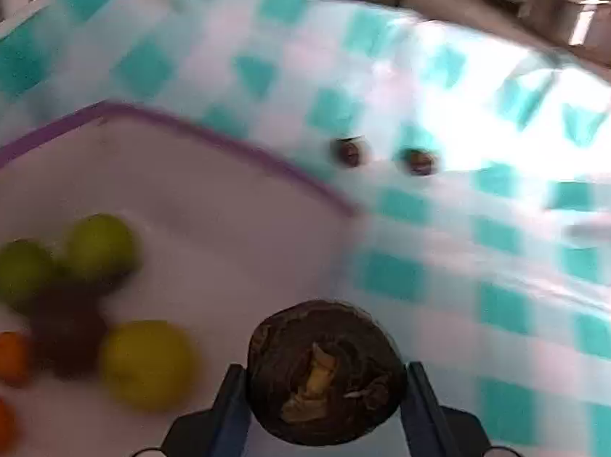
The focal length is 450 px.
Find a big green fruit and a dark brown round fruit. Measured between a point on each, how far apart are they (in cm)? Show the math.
Big green fruit: at (25, 265), depth ≈ 27.0 cm
Dark brown round fruit: at (328, 377), depth ≈ 11.4 cm
Offset across the image ≈ 22.0 cm
Depth offset = 27.0 - 11.4 = 15.6 cm
Straight-line distance = √(offset across the image² + depth offset²) = √(22.0² + 15.6²) = 27.0 cm
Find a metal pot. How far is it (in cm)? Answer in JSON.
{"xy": [582, 14], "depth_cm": 79.5}
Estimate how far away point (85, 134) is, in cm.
31.8
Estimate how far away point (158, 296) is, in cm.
33.7
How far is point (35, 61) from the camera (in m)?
0.28
